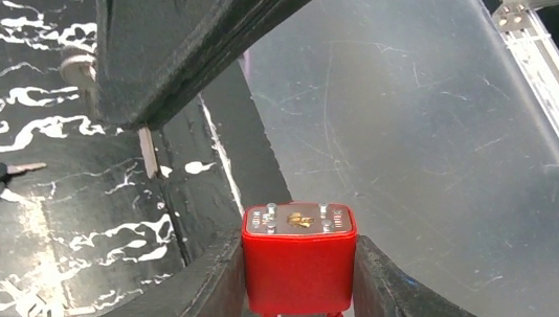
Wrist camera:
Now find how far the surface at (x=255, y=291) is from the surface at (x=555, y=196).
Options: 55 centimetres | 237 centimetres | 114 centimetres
55 centimetres
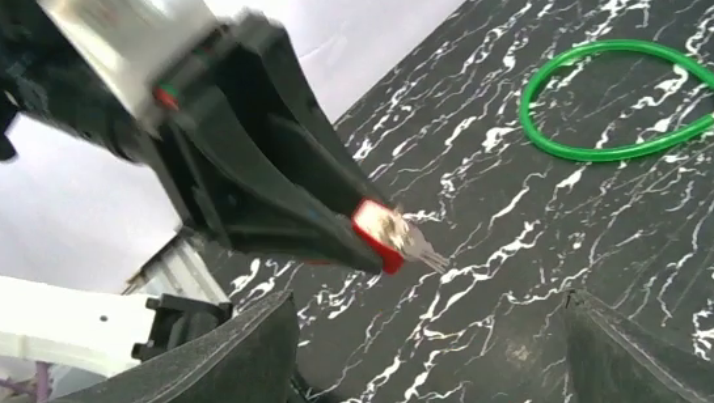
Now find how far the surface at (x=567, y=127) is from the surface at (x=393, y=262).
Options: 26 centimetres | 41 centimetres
41 centimetres
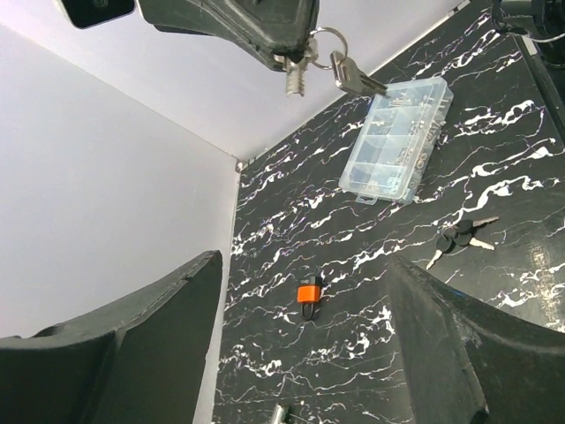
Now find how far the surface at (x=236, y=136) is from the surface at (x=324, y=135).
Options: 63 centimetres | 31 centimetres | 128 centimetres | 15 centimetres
31 centimetres
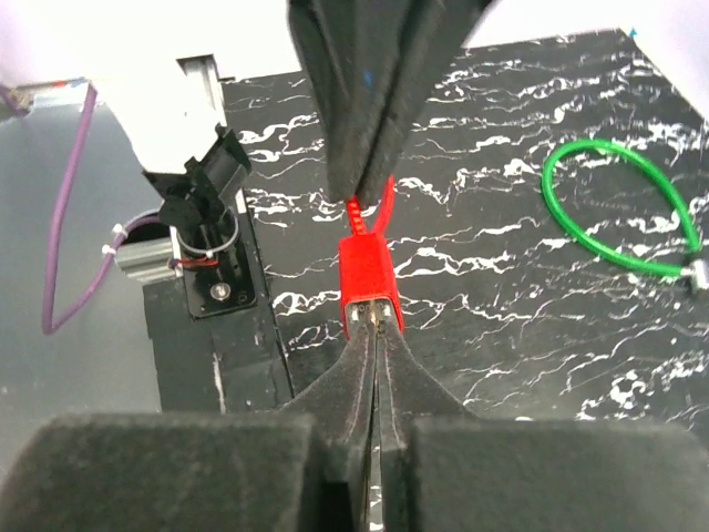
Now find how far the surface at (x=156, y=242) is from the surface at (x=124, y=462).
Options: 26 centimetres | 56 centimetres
56 centimetres
